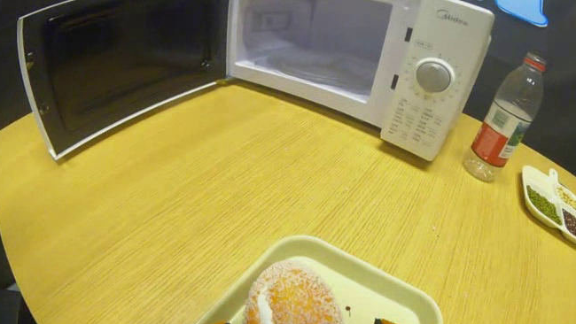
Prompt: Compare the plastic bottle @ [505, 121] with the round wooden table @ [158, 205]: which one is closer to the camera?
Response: the round wooden table

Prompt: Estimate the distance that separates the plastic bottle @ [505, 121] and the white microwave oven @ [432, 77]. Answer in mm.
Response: approximately 132 mm

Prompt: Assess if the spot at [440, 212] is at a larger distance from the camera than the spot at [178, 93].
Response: no

